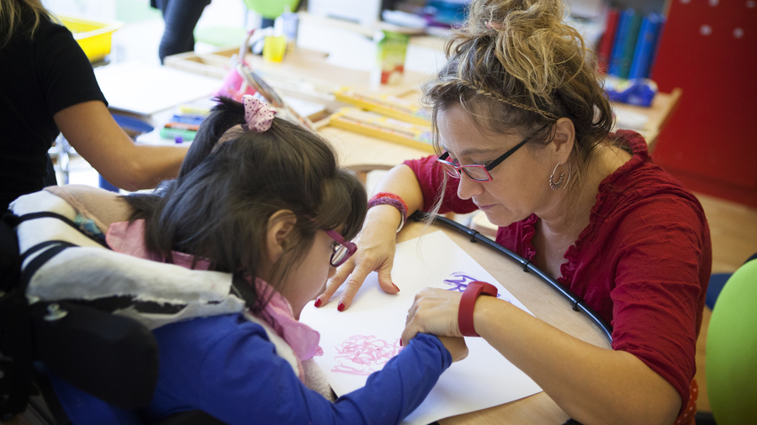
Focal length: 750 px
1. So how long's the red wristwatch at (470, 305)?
Approximately 6.3 cm.
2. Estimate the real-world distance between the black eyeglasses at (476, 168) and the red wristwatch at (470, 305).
Approximately 22.9 cm.
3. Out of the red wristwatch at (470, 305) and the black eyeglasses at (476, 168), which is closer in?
The red wristwatch.
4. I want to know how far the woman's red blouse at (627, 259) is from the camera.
Approximately 92.4 cm.
